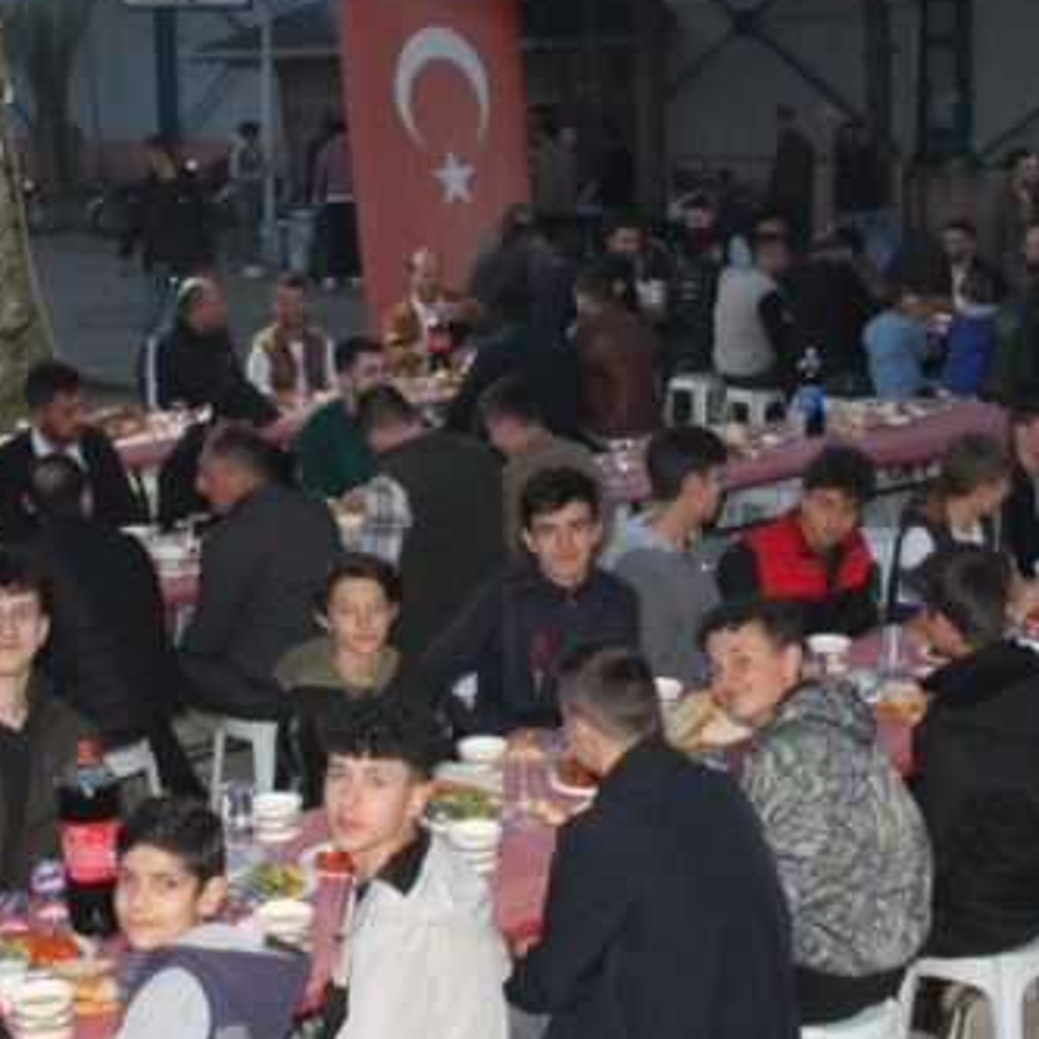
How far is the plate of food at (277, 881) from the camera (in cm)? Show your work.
Edges: (230, 887), (312, 876)
Physical span ≈ 19.2 cm
Span in the image = √((312 - 230)² + (887 - 876)²) = 83 px
Focal length ≈ 2500 px
Depth = focal length × physical span / span in the image = 2500 × 19.2 / 83 = 578.3 cm
